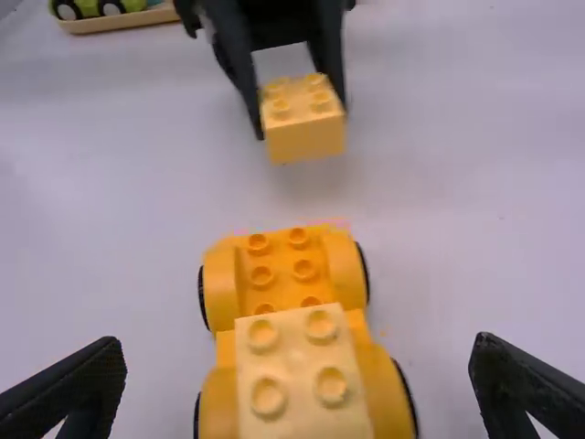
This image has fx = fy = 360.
Measured from the camera, the point at (293, 363) is 93 mm away.
Measured from the camera, the point at (8, 228) is 193 mm away.
Measured from the camera, the point at (548, 378) is 67 mm away.
